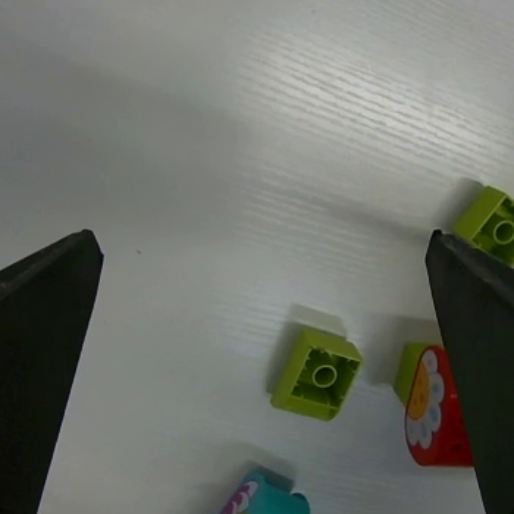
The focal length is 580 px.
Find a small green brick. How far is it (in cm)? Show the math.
Position in the image: (319, 373)
Edges: (301, 412), (335, 336)
Size in the image = sqrt((335 - 301)^2 + (412 - 336)^2) = 83 px
Actual size: about 4.4 cm
Distance from the camera = focal length * actual size / size in the image = 580 * 4.4 / 83 = 30.7 cm
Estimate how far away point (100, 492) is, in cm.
31.4
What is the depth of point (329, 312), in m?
0.32
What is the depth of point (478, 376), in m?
0.11
